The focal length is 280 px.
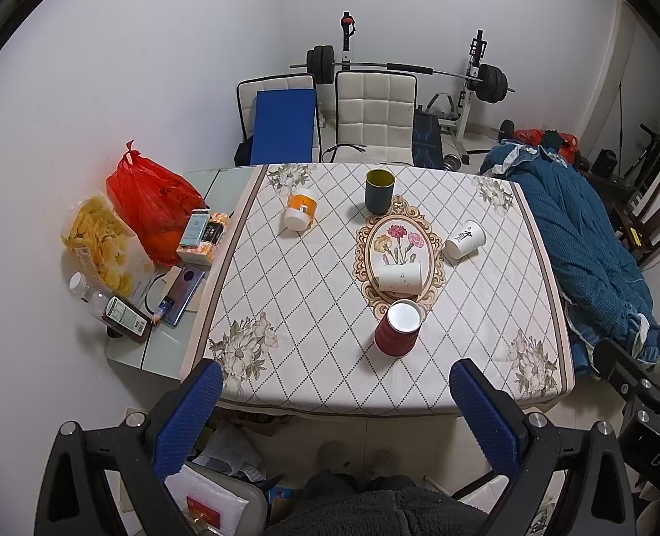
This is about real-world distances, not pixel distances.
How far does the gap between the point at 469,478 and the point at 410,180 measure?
1.264 meters

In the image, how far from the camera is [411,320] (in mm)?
449

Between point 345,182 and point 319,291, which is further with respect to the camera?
point 345,182

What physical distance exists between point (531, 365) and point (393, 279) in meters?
0.380

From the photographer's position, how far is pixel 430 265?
63.0 cm

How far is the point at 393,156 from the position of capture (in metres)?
1.358

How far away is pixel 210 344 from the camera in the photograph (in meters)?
0.553

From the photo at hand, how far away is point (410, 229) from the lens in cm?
69.2

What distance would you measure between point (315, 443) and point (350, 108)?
62.61 inches

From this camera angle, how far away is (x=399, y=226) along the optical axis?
2.288 feet

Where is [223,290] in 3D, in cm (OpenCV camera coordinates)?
(-25.1, 5.1, 62.4)

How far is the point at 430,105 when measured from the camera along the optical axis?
6.722ft

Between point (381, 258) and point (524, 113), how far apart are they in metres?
2.627

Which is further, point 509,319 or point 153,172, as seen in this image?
point 153,172

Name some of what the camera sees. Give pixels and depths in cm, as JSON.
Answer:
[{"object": "oval flower motif", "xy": [399, 247], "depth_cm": 66.1}, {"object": "small bottle", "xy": [123, 318], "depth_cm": 48.2}, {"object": "red plastic bag", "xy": [151, 197], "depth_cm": 58.9}, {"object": "phone", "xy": [183, 293], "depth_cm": 61.8}]

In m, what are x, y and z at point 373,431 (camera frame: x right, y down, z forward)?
(0.184, 0.698, 1.042)

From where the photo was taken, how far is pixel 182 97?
0.777m

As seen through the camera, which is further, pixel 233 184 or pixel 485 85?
pixel 485 85
